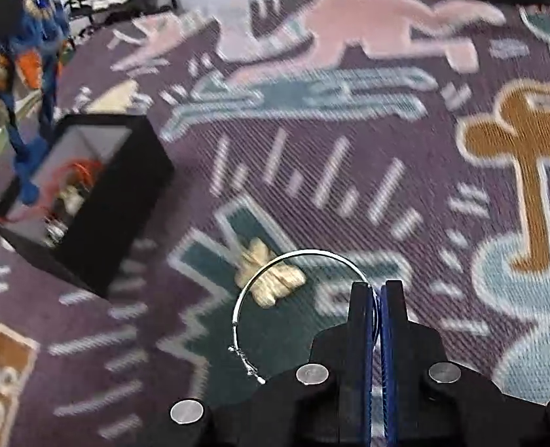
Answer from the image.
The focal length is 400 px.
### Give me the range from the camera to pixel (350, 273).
It's 226 millimeters away.

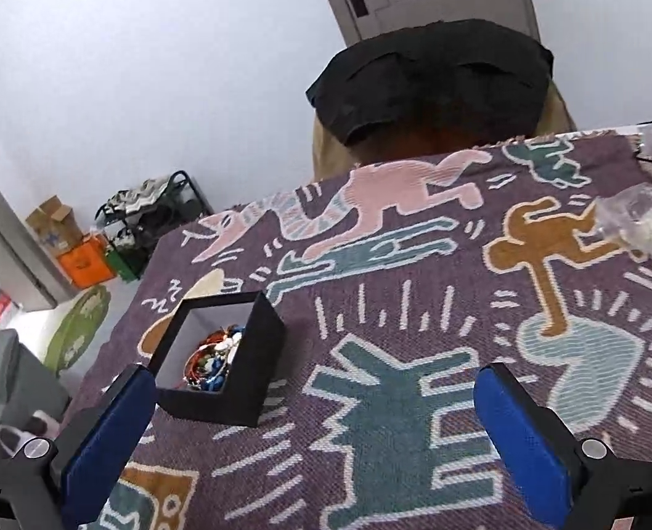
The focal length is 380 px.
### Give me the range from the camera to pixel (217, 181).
It's 1987 millimeters away.

